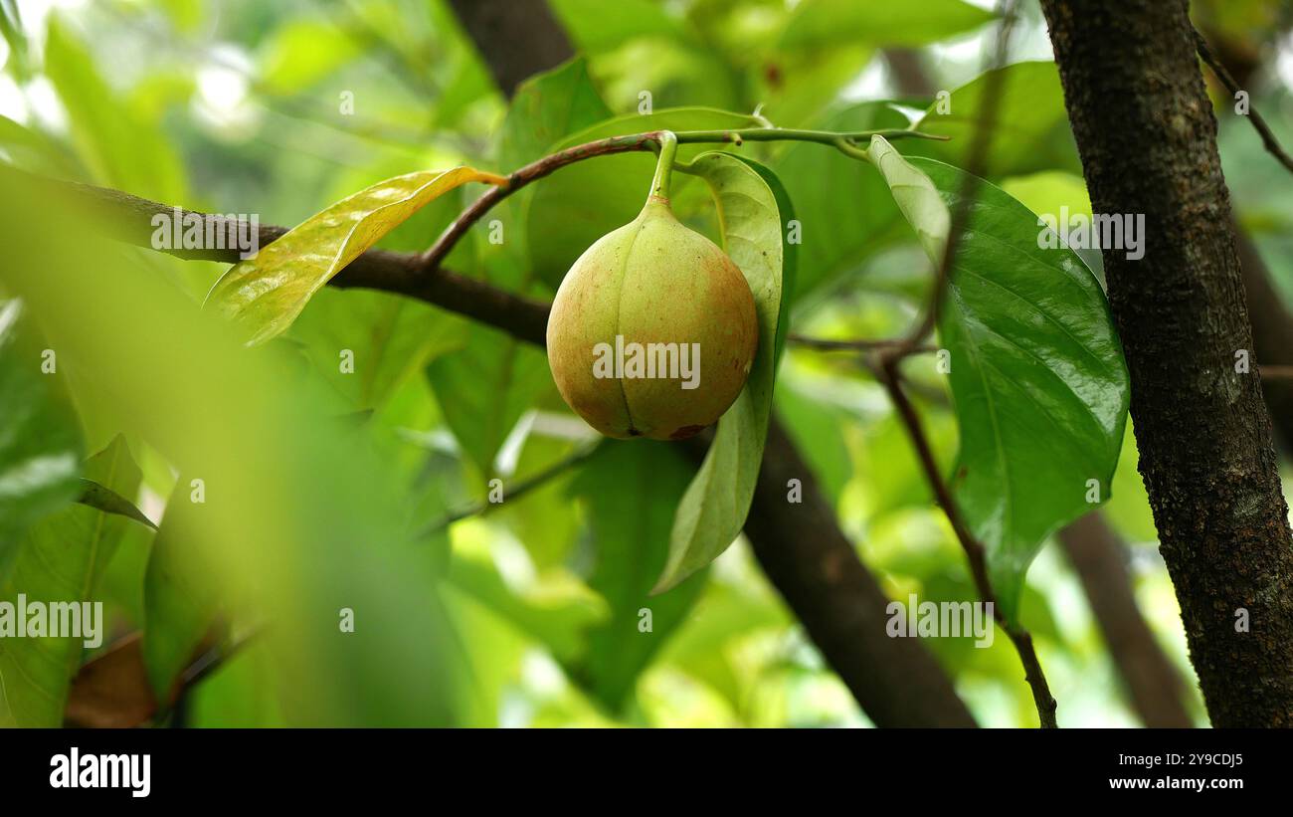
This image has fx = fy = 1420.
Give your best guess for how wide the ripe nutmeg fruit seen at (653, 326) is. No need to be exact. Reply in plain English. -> A gripper closing on the ripe nutmeg fruit seen at (653, 326) needs an opening of about 2 inches.
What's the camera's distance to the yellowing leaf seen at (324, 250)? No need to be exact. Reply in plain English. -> From where the picture was taken, the yellowing leaf seen at (324, 250) is about 14 inches away.
